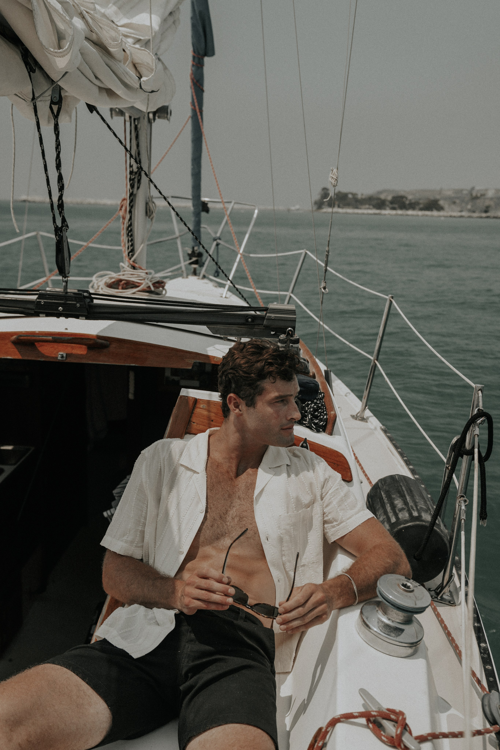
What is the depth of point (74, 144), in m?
2.882
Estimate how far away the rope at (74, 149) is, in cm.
290.0
